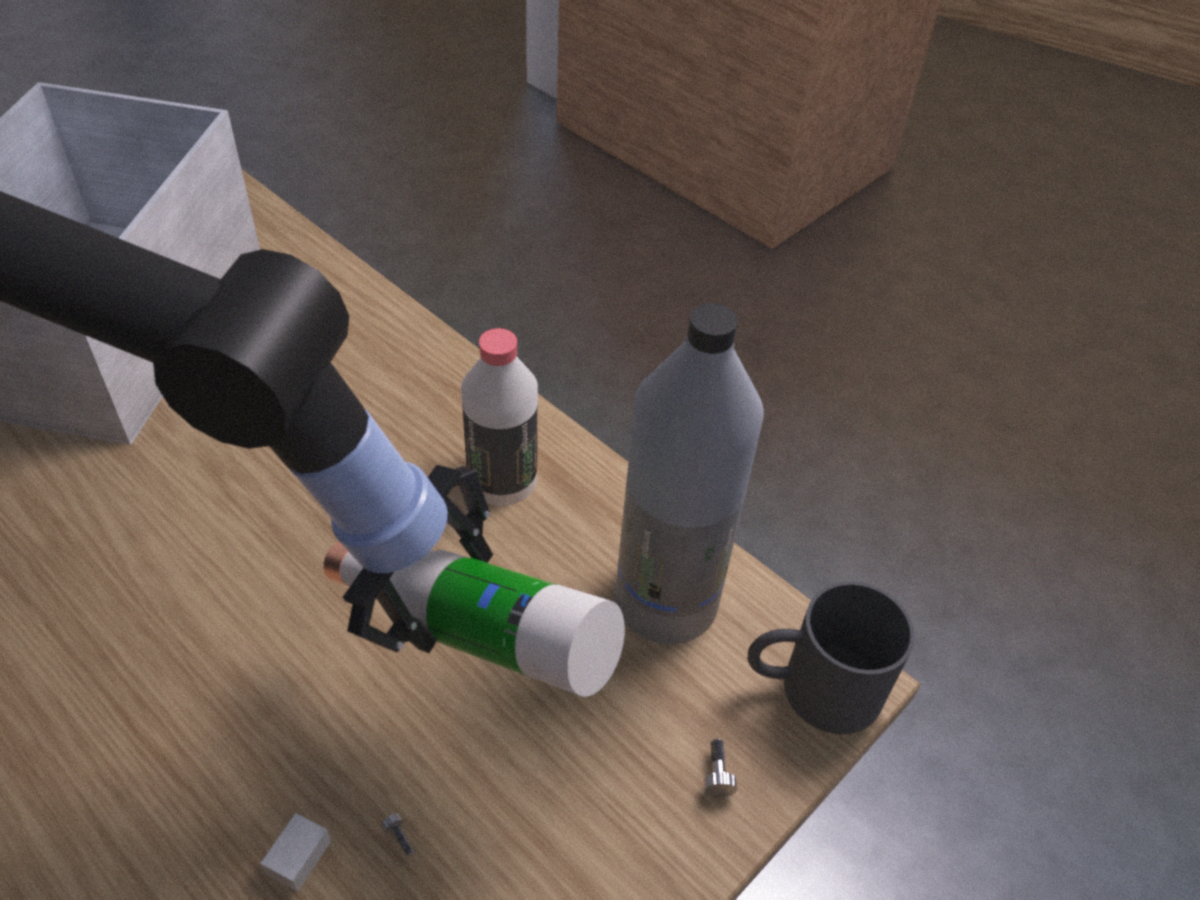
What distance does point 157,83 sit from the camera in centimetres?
272.5

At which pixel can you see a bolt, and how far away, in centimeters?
[395, 828], 74.9 centimeters

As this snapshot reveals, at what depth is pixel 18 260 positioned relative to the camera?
0.529 meters

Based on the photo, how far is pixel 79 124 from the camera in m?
1.098

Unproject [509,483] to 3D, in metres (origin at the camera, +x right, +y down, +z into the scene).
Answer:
(-0.079, 0.029, 0.937)

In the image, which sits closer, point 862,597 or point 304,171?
point 862,597

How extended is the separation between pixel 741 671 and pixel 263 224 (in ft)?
2.454

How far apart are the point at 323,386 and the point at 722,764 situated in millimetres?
420

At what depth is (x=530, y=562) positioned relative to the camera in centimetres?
91.9

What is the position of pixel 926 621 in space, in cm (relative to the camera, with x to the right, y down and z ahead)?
(53.3, 28.0, 174.6)

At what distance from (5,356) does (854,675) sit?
2.471 ft

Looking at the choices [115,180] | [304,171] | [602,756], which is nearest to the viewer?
[602,756]

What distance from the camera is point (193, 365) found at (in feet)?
1.678

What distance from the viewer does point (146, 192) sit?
3.766ft

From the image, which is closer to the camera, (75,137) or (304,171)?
(75,137)

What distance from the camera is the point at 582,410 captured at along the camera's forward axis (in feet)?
6.651

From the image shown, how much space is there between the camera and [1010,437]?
6.675ft

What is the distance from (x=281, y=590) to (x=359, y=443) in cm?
35.0
